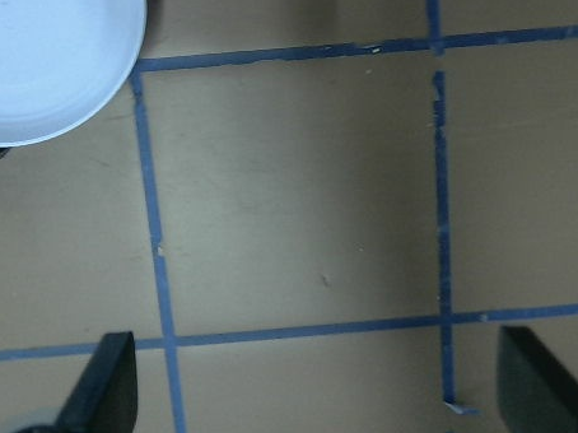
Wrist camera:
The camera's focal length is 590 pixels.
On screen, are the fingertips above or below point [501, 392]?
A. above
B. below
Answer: A.
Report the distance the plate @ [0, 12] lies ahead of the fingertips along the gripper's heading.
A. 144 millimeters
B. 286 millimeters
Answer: B.
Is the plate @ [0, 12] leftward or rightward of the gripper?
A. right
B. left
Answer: B.
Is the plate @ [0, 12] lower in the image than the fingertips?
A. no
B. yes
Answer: A.
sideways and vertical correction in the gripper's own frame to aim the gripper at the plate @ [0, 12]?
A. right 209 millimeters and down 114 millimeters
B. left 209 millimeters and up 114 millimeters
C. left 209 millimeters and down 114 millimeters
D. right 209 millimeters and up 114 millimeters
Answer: B.
